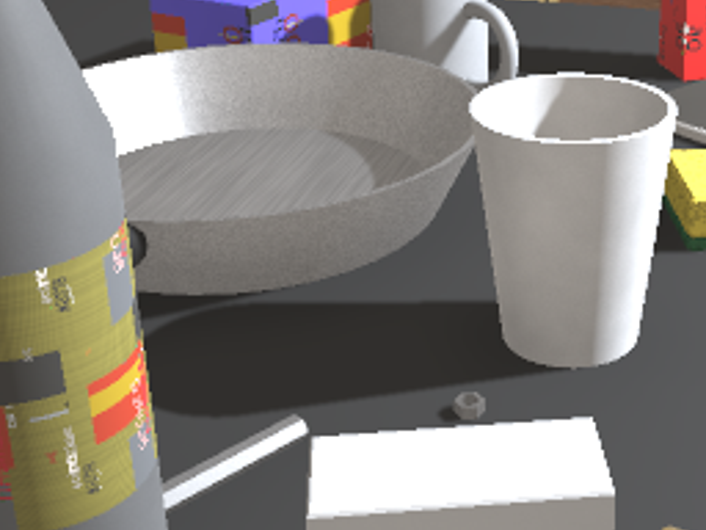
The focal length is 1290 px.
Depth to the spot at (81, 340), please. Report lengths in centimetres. The camera is separated from the spot at (81, 340) by 34.2 cm.
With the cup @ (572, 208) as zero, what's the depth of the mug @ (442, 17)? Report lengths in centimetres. The offset in depth of the mug @ (442, 17) relative to the cup @ (572, 208) is 25.7 cm.
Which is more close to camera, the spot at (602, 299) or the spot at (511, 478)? Weighing the spot at (602, 299) against the spot at (511, 478) for camera distance, the nearer is the spot at (511, 478).
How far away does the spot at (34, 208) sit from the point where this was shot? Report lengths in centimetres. The camera sees the spot at (34, 208) at a depth of 32.2 cm.
